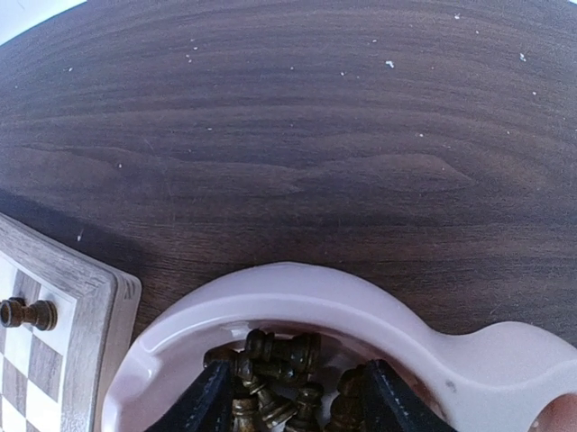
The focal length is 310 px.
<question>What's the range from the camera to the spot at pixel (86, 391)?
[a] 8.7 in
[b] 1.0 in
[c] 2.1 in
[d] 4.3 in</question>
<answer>[d] 4.3 in</answer>
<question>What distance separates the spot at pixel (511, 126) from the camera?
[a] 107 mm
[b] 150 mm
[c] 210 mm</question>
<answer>[b] 150 mm</answer>
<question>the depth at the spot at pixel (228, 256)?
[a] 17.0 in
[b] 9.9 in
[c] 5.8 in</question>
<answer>[c] 5.8 in</answer>
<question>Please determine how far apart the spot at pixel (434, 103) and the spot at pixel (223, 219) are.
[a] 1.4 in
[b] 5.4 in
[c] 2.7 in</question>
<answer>[b] 5.4 in</answer>
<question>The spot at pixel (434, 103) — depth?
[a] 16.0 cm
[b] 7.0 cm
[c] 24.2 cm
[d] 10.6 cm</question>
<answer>[a] 16.0 cm</answer>
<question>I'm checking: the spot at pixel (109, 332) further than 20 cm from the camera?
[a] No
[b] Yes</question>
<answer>[a] No</answer>
